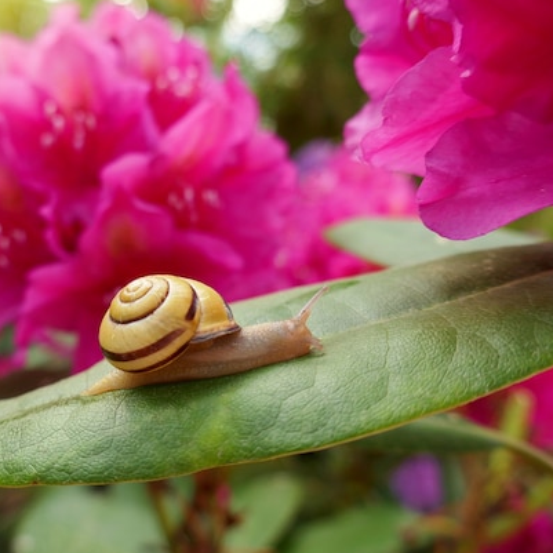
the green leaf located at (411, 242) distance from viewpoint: 0.224 m.
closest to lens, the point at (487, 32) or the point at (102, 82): The point at (487, 32).
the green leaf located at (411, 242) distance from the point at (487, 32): 0.065 m.
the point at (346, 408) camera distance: 0.155 m.
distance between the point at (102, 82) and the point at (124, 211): 0.038 m.
